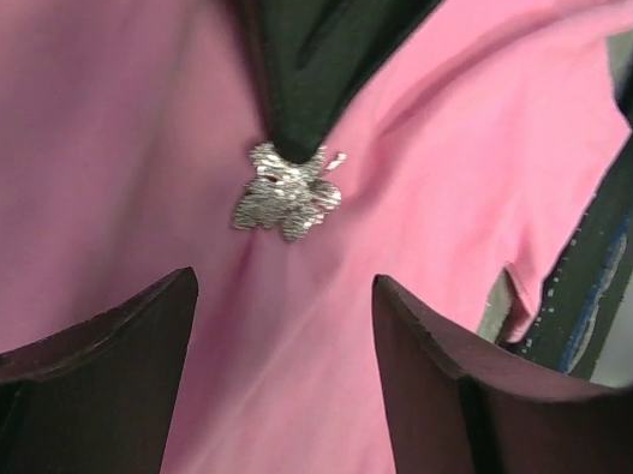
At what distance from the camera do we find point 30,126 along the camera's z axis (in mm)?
120

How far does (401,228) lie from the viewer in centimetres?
21.8

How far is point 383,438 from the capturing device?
0.23 metres

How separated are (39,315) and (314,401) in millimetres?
117

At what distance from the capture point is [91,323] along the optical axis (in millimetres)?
96

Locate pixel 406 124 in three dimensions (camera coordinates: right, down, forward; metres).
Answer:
(0.038, -0.048, 0.201)

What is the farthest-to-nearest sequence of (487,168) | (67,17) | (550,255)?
(550,255), (487,168), (67,17)

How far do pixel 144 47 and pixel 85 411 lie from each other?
103 millimetres

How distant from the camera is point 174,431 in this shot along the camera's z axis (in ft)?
0.51

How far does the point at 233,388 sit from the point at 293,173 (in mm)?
80

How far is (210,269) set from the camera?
156mm

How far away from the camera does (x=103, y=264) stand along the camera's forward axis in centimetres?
13.7

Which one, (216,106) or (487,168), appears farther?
(487,168)

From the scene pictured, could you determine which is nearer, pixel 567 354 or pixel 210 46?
pixel 210 46

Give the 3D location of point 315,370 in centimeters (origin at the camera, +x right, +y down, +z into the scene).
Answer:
(-0.1, 5.6, 19.9)

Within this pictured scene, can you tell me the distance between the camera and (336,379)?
20.8cm

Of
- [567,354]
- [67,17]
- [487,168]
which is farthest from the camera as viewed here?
[567,354]

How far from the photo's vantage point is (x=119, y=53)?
0.426ft

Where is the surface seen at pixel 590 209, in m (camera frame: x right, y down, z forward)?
(0.198, -0.020, 0.343)

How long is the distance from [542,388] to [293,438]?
6.06 inches

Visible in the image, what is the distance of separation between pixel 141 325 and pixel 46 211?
2.07 inches

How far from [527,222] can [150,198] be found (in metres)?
0.22

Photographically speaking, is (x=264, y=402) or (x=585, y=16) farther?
(x=585, y=16)
